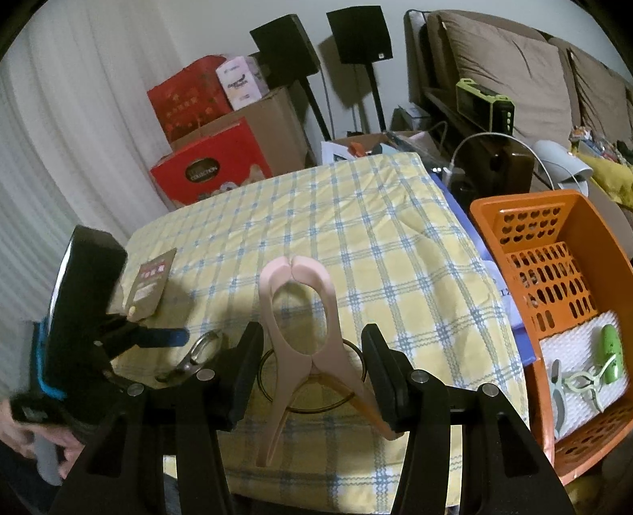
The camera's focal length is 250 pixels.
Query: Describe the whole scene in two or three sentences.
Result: A black two-jawed gripper reaches over a table covered with a yellow and blue plaid cloth, where a large pink clip stands between its jaws. A metal ring, a small printed packet and a shiny metal object are also on the table, and an orange plastic basket holding a few tools sits to the right. Behind the table are red and brown boxes, two black speakers on stands, and a sofa with cushions.
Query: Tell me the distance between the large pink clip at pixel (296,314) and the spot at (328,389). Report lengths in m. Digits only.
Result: 0.070
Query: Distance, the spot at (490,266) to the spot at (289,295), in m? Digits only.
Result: 0.189
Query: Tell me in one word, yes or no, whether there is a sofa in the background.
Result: Yes
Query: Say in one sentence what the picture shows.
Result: The picture shows a black gripper around a pink clip on a plaid-covered table in a living space, with an orange basket beside it.
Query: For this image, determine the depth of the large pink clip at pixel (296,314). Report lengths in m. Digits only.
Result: 0.201
